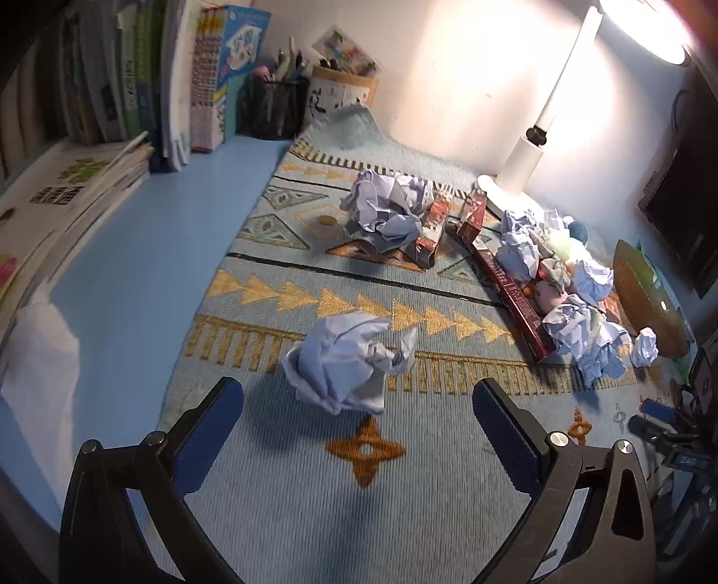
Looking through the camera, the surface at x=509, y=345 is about 0.201 metres away.
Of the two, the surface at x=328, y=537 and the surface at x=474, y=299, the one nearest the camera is the surface at x=328, y=537.
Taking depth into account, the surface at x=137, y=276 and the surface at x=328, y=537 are 0.209 metres apart.
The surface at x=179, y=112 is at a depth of 0.208 metres.
